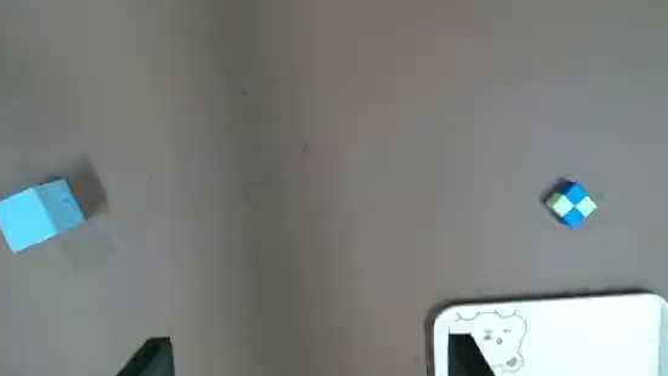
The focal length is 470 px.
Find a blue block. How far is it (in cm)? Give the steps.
Pixel: (34, 215)
Endpoints: (27, 190), (48, 237)
Span in the image = sqrt((48 - 27)^2 + (237 - 190)^2) = 51 px
Physical span ≈ 5.9 cm
Depth = focal length * physical span / span in the image = 470 * 5.9 / 51 = 54.4 cm
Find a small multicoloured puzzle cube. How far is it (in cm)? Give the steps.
Pixel: (568, 201)
Endpoints: (555, 187), (585, 218)
Span in the image = sqrt((585 - 555)^2 + (218 - 187)^2) = 43 px
Physical span ≈ 5.1 cm
Depth = focal length * physical span / span in the image = 470 * 5.1 / 43 = 55.7 cm
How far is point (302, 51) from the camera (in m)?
0.558
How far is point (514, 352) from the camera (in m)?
0.609
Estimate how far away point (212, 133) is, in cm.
57.2
